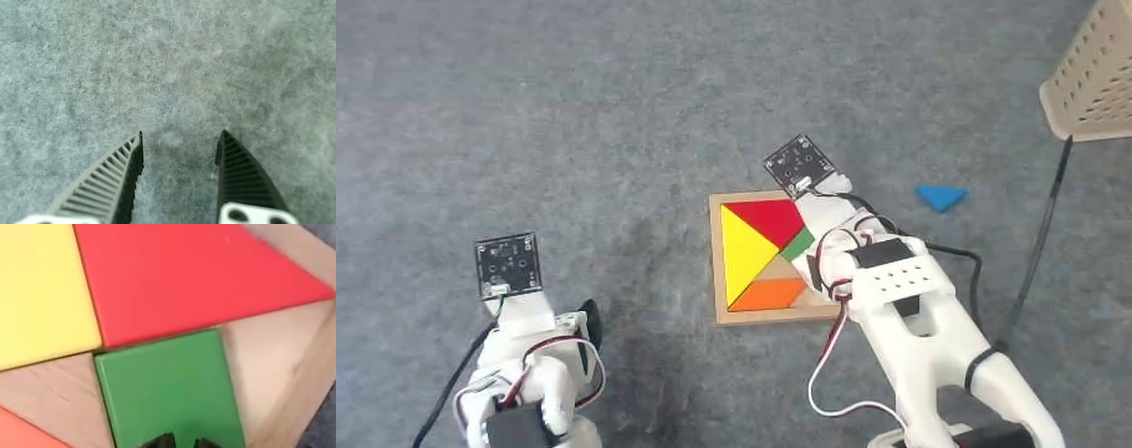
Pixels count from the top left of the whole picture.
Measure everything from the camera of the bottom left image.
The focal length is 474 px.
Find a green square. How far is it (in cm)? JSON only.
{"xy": [171, 393], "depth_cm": 13.0}
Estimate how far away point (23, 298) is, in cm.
12.4
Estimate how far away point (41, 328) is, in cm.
12.5
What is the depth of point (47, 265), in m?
0.124
